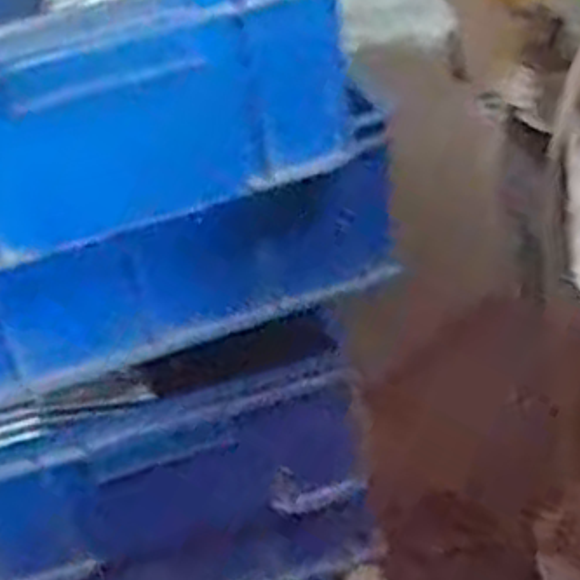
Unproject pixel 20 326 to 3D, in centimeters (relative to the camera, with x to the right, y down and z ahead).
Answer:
(-18.3, 2.5, 79.5)

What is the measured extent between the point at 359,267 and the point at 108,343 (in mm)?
191

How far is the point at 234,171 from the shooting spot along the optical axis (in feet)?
2.330

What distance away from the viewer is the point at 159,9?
0.635 meters

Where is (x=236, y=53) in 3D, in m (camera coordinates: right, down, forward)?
(-0.031, -0.136, 0.664)

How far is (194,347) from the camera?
858 mm

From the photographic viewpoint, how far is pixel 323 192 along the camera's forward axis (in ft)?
2.697

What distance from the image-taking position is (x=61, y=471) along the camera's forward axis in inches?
32.89

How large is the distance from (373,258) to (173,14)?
0.286 meters

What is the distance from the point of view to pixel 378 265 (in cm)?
86.4

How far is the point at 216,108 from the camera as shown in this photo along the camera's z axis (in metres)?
0.681

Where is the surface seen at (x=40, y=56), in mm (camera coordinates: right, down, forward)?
(-133, -125, 622)

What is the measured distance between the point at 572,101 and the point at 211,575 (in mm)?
548

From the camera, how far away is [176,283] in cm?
82.7

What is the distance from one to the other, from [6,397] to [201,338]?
0.143 metres

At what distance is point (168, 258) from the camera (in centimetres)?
81.2

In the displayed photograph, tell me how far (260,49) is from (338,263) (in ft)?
0.745
